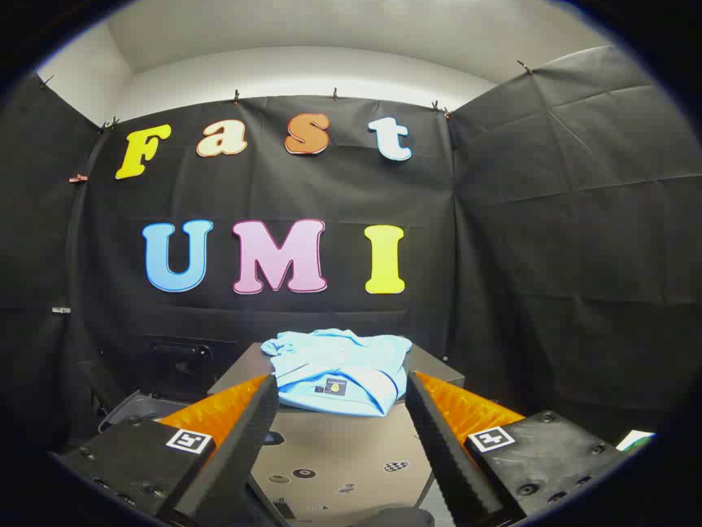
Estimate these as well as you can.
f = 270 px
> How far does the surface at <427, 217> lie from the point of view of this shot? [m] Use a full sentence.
The surface at <427, 217> sits 1.151 m from the camera.
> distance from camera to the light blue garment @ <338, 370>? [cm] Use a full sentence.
In camera coordinates, the light blue garment @ <338, 370> has a depth of 38.3 cm.
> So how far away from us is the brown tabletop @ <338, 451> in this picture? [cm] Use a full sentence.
Looking through the camera, the brown tabletop @ <338, 451> is about 29.6 cm away.
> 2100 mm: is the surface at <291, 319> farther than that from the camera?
no
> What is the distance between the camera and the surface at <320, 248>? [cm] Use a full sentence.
The surface at <320, 248> lies at roughly 104.3 cm from the camera.
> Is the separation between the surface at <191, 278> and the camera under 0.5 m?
no
